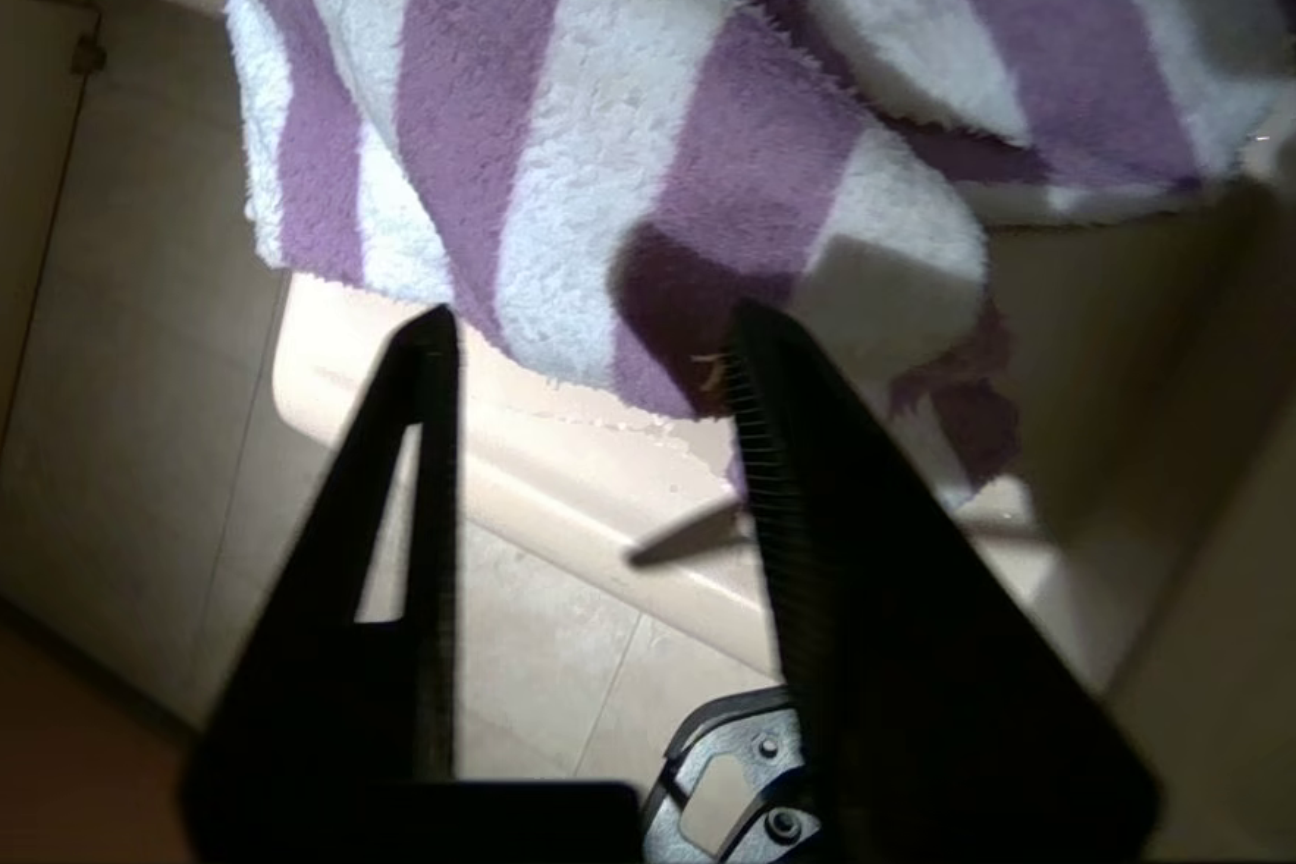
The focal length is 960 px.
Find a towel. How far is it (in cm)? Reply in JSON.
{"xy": [683, 103], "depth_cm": 15.6}
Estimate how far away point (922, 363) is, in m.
0.152
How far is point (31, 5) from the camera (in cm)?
137.9
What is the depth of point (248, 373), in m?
1.513
